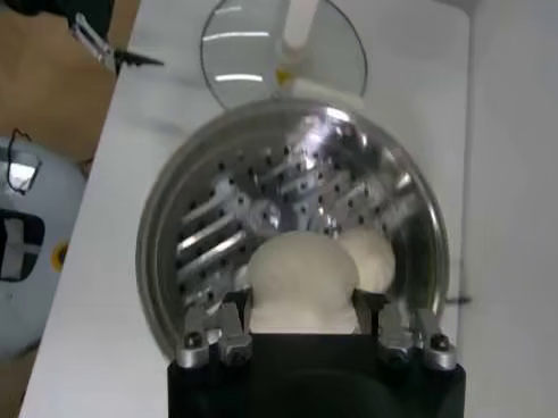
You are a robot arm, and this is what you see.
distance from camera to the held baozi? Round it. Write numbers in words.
Twenty-three centimetres
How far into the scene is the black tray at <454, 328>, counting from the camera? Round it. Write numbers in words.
Not in view
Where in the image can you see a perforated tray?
<248, 227>
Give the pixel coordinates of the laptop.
Not in view
